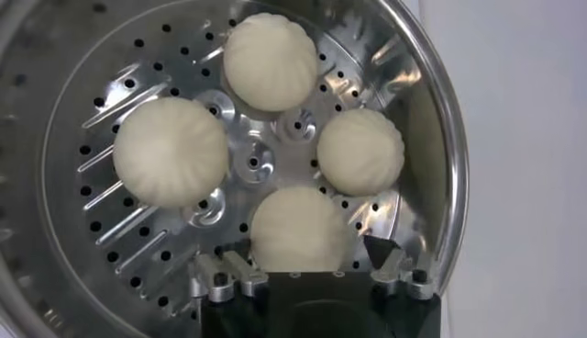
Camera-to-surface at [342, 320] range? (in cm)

The depth is 12.7 centimetres.

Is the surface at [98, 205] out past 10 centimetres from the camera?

Yes

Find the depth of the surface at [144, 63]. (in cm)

That's 23.0 centimetres.

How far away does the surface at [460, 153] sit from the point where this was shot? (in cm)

Around 22.0 centimetres.

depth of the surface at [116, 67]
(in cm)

Depth: 22.3 centimetres.

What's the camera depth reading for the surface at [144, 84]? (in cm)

About 22.8 centimetres.

